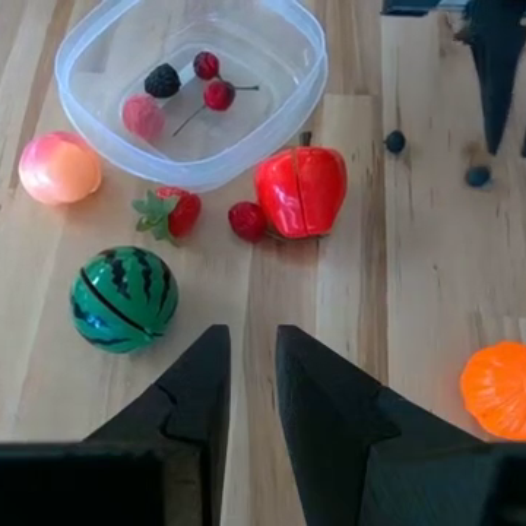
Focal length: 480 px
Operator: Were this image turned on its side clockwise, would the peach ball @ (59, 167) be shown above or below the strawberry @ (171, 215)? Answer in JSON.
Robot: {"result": "above"}
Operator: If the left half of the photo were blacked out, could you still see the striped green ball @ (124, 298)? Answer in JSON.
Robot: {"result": "no"}
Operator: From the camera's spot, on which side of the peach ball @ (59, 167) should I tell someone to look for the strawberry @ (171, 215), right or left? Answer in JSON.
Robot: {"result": "right"}
